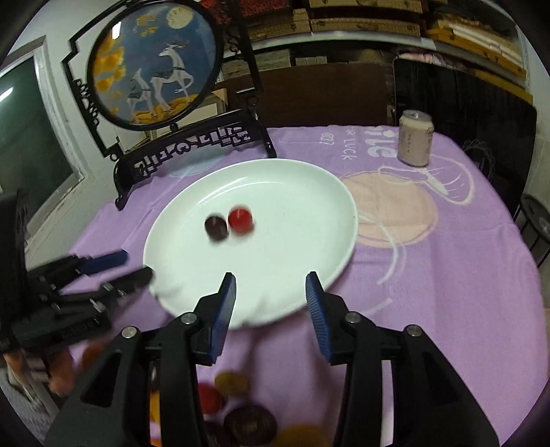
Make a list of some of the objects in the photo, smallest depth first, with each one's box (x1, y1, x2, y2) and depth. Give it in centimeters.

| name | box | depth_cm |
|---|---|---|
| yellow ball | [214, 371, 249, 397] | 12.4 |
| dark brown ball | [205, 215, 229, 241] | 24.1 |
| red ball | [228, 207, 253, 235] | 24.1 |
| white plate | [144, 159, 359, 329] | 25.2 |
| beige drink can | [398, 110, 434, 167] | 25.8 |

